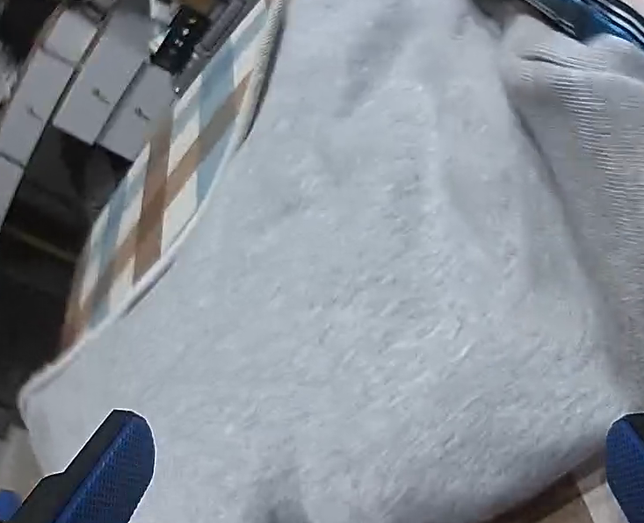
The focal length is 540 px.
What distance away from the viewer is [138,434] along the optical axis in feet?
0.344

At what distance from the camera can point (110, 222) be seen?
2.458ft

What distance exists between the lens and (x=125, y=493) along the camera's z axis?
0.097 metres

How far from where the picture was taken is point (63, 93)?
1454 millimetres

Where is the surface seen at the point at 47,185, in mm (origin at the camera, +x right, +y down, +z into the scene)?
(-1131, -305, 2024)

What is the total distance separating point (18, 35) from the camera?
52.86 inches

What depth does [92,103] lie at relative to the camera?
1494 mm

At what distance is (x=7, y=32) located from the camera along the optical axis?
4.361 feet

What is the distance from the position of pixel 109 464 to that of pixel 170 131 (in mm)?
652

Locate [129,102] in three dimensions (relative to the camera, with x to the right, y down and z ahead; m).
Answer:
(-0.587, -0.474, 1.524)

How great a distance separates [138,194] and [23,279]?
1448 mm

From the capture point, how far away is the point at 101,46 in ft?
4.587

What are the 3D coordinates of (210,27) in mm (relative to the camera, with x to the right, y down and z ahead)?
(-287, -576, 1248)

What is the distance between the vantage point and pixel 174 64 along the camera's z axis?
1.284 meters
